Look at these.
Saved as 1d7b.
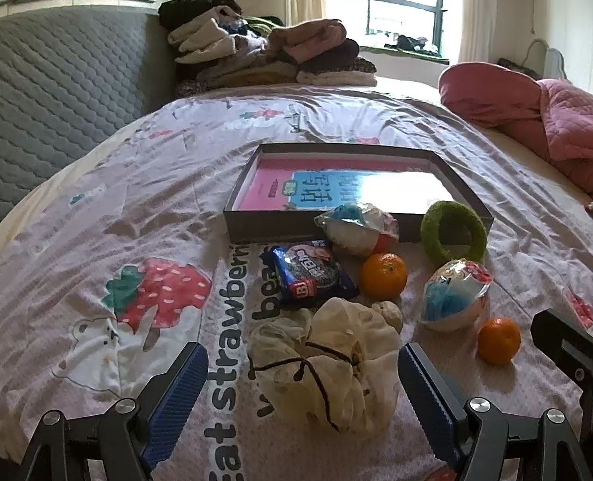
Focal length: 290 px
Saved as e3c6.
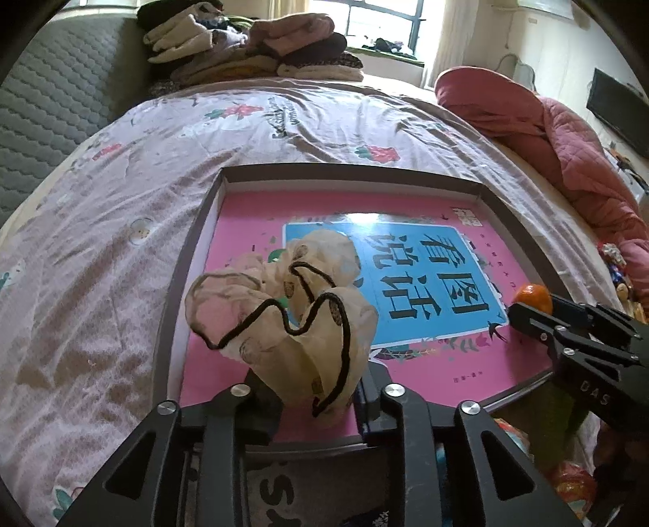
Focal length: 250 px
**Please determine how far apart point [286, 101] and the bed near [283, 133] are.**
About 21.0 cm.

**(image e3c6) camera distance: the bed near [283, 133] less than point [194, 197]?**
No.

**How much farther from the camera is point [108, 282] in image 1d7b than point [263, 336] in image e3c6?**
16.1 cm.

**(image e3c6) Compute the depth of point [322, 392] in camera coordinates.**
About 8.0 cm.

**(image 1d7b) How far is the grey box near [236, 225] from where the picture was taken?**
About 29.5 cm.

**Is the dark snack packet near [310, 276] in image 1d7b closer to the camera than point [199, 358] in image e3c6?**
No.

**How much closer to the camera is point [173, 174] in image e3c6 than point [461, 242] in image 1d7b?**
5.0 cm.

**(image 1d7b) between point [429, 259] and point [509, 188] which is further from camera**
Point [509, 188].

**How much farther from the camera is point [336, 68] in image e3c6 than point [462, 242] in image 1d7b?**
50.2 cm.

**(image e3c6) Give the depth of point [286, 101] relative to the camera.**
About 44.0 cm.

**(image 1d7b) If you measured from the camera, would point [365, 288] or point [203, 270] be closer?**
Point [365, 288].

